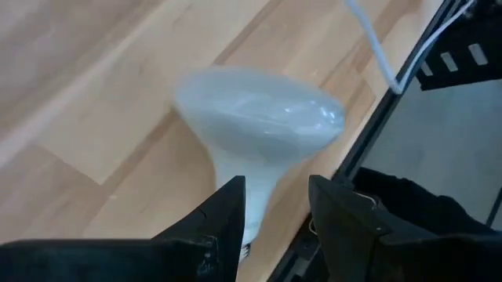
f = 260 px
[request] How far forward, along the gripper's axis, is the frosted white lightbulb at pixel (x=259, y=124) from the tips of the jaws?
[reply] 75 millimeters
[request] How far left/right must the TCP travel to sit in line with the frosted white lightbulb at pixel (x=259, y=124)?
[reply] left 6 millimeters
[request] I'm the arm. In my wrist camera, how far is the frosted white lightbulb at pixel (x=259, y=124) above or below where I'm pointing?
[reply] up 7 millimeters
